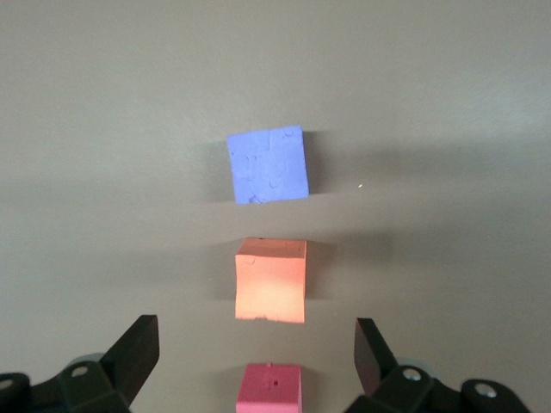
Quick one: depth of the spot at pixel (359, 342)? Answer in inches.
5.6 inches.
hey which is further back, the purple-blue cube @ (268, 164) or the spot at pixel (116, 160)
The spot at pixel (116, 160).
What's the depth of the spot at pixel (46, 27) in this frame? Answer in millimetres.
322 millimetres.
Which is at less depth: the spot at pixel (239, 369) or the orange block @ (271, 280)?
The orange block @ (271, 280).
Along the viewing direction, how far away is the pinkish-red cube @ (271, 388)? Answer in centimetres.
33.1 centimetres.
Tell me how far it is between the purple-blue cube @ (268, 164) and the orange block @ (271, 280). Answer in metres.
0.101 metres.
